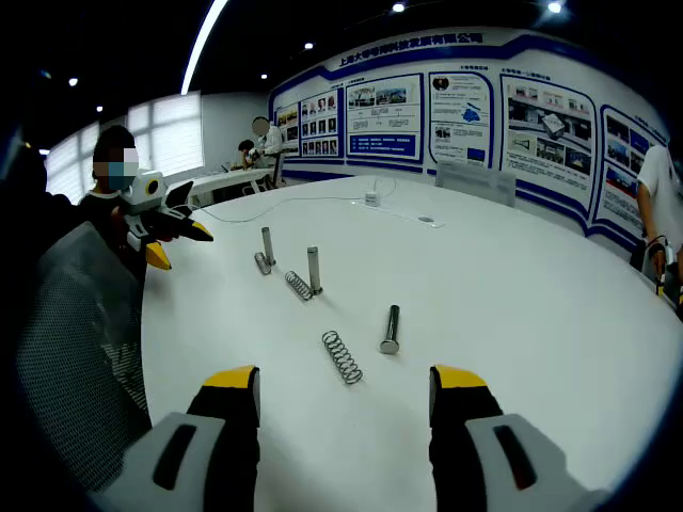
The point at <305, 380> is at a depth of 6.4 inches.
The camera's distance to the point at <220, 296> is greater than its distance to the loose spring at <342, 357> by 2.9 inches.
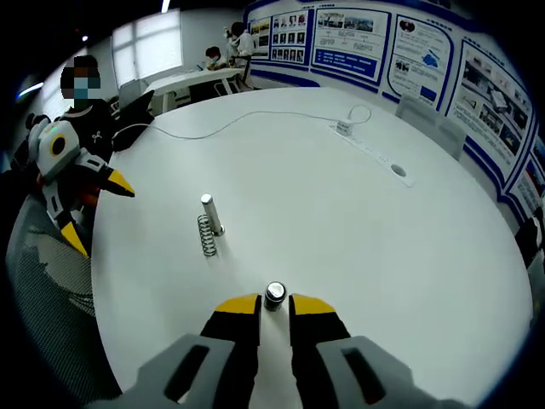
The point at <277, 354> is at a depth of 4.9 inches.
The camera's distance to the point at <370, 117> is greater than its distance to the point at <156, 335> by 17.2 inches.
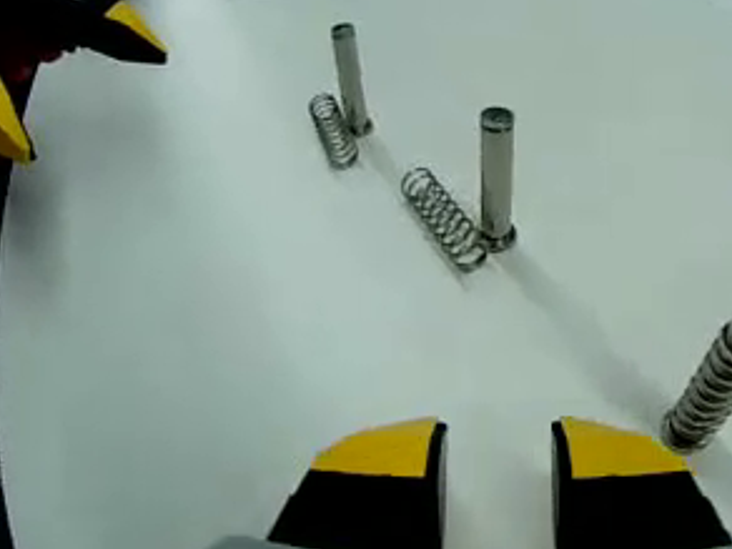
The sprung pin at <718, 384> is at a depth of 4.4 inches.
The camera's distance to the point at <116, 81> is greater than its distance to the point at <547, 527> by 9.4 inches.
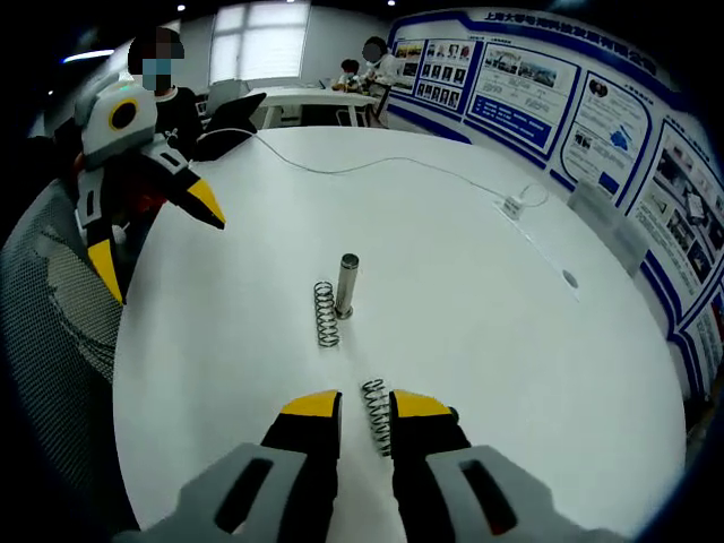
The pin at <346, 284> is at a depth of 6.2 inches.
The camera's distance to the point at <256, 208> is greater than its distance to the point at <319, 411> by 7.4 inches.
